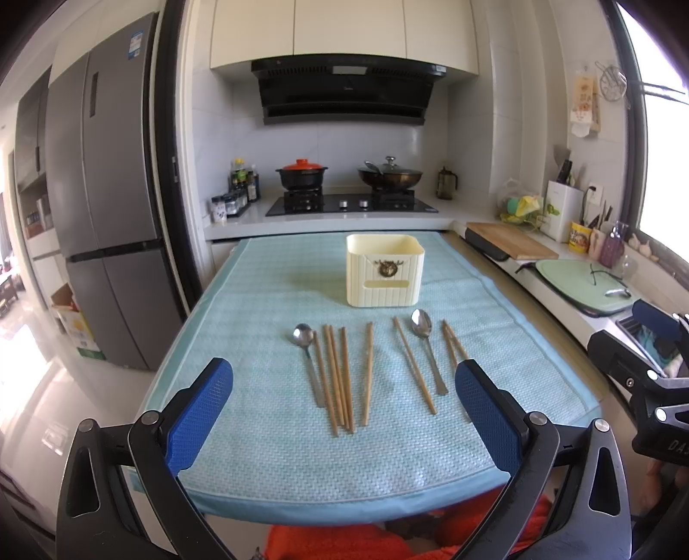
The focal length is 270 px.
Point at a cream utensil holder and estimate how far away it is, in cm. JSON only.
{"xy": [383, 265], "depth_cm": 52.3}
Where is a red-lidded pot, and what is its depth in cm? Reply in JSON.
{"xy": [300, 175], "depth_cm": 110.8}
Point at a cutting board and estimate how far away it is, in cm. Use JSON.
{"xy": [508, 238], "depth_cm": 76.9}
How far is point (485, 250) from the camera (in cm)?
78.9
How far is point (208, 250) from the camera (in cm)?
98.3
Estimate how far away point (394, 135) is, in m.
1.340
